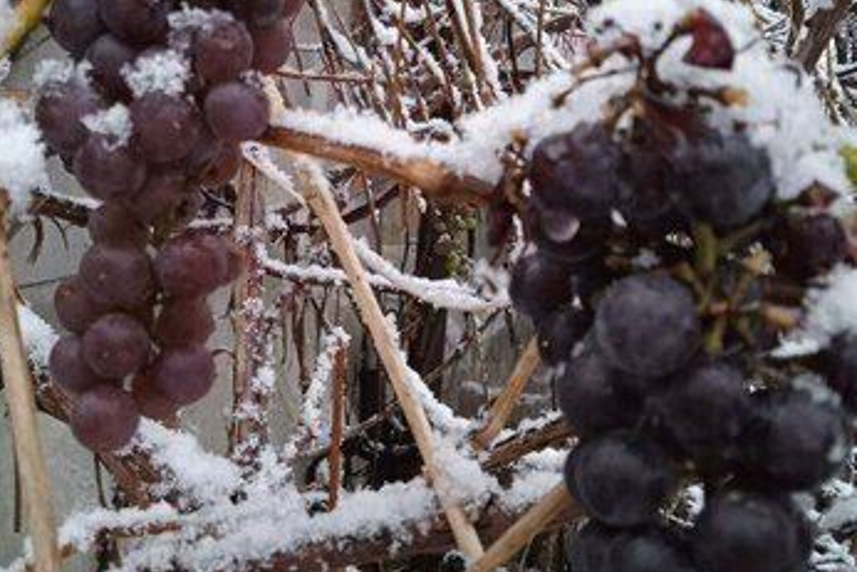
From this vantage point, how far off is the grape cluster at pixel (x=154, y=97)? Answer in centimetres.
33.0 centimeters

